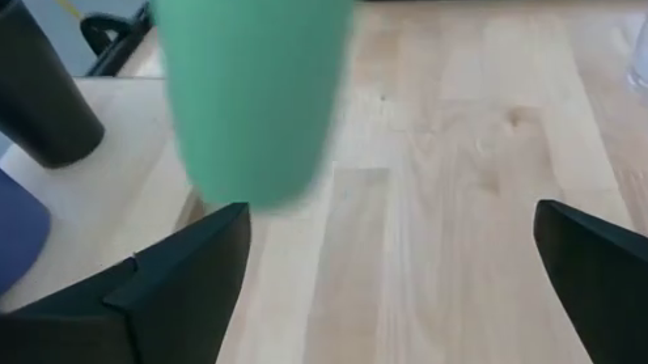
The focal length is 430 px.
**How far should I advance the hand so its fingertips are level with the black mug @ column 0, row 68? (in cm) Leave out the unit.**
18.7

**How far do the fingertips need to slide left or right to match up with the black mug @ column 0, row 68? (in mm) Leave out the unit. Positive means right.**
-251

